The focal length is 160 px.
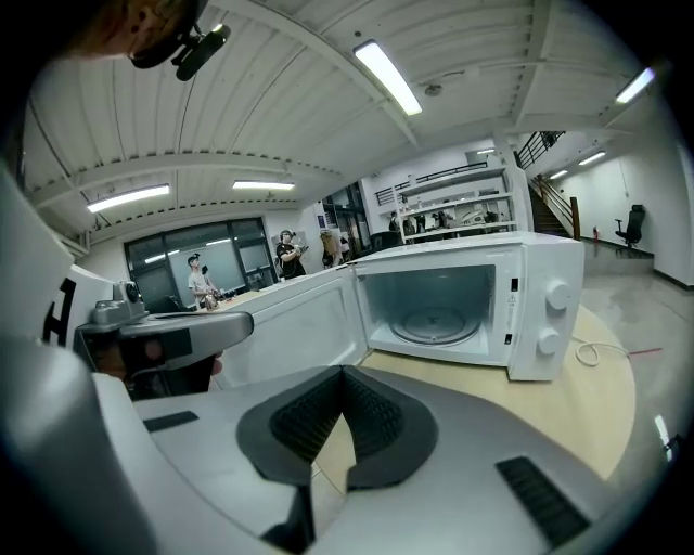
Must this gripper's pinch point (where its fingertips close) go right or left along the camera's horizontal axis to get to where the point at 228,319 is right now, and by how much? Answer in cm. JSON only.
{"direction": "left", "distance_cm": 9.1}

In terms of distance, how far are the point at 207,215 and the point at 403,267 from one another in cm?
451.3

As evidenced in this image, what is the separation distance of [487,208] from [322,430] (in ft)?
12.038

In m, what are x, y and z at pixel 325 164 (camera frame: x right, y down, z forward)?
(-0.391, -2.545, 2.970)

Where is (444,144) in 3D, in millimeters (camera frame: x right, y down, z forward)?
(1845, -2627, 2222)

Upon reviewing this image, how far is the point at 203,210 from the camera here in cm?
289.5

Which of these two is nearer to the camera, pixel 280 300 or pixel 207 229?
pixel 280 300

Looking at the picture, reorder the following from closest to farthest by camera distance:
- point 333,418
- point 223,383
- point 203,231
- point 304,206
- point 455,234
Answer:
point 333,418
point 223,383
point 455,234
point 203,231
point 304,206

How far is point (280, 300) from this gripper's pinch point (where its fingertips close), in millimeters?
194

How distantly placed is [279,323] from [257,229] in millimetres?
4849

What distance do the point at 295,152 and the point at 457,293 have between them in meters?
3.191

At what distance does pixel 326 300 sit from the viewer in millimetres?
345

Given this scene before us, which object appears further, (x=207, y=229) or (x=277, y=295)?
(x=207, y=229)

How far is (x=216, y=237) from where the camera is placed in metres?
3.449

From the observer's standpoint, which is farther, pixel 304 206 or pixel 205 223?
pixel 304 206

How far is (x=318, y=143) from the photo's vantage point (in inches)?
87.50

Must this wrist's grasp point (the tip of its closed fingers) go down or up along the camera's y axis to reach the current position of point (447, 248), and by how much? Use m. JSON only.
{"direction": "up", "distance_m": 0.117}

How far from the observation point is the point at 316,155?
2573mm

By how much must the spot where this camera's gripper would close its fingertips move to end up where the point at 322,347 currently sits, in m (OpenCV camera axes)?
(-0.040, 0.078, 0.232)

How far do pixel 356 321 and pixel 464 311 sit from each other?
1.060 ft

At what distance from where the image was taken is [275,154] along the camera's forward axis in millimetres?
2202

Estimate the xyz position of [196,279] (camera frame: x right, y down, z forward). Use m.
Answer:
(-2.549, -0.120, 2.281)

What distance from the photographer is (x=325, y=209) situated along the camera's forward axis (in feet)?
15.942

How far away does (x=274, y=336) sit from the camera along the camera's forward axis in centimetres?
26.3

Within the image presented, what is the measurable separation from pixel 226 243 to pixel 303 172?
261.4 centimetres

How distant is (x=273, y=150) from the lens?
6.791 feet

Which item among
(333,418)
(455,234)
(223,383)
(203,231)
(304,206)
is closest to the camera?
(333,418)
